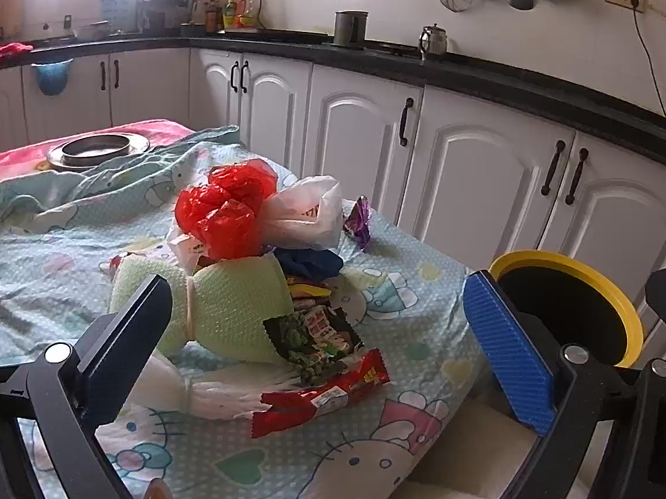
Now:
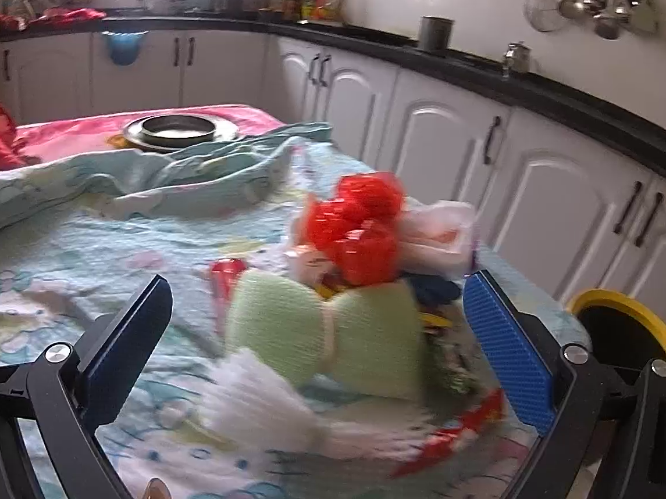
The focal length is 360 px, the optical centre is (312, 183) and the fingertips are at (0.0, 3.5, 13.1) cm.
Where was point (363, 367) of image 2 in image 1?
[223, 332]
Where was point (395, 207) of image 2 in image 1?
[264, 188]
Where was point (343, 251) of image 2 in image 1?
[202, 231]
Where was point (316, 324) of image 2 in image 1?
[177, 295]
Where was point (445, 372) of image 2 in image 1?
[309, 336]
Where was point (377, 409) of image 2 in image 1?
[245, 373]
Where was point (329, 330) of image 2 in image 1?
[187, 299]
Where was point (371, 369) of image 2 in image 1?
[231, 333]
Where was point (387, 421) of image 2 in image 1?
[252, 383]
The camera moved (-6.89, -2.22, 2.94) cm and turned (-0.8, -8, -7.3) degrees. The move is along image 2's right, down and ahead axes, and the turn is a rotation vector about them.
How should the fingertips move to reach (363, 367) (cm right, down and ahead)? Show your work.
Match in image 1: (223, 332)
Lens distortion: too large to triangulate
Depth by eye ≈ 19.0 cm
Right of the camera ≈ 3.0 cm
Down from the camera ≈ 10.9 cm
Offset = (right, down, depth) − fingertips = (3.0, 10.9, 19.0) − (0.0, 3.5, 13.1) = (3.0, 7.4, 5.9) cm
Is that point where the fingertips would close? no
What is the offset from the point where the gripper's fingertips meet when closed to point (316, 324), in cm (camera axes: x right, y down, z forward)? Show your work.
Match in image 1: (177, 295)
Lens distortion: too large to triangulate
Depth by eye ≈ 20.0 cm
Right of the camera ≈ 0.2 cm
Down from the camera ≈ 8.3 cm
Offset = (right, down, depth) − fingertips = (0.2, 8.3, 20.0) − (0.0, 3.5, 13.1) = (0.2, 4.8, 6.9) cm
Is that point where the fingertips would close? no
